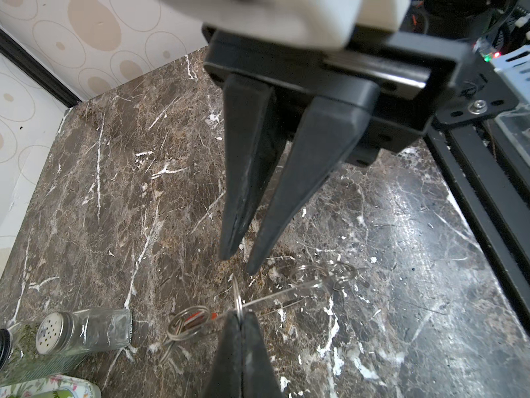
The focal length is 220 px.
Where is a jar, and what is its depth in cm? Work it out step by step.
Position in the image: (3, 360)
Edge pixels: (12, 325), (25, 381)
Size in the image = √((25 − 12)² + (381 − 325)²) = 57 px
True size ≈ 5.7 cm
Distance = focal length × true size / size in the image = 220 × 5.7 / 57 = 22.0 cm
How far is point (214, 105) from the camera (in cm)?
39.6
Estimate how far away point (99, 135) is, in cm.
48.8
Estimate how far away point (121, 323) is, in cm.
26.6
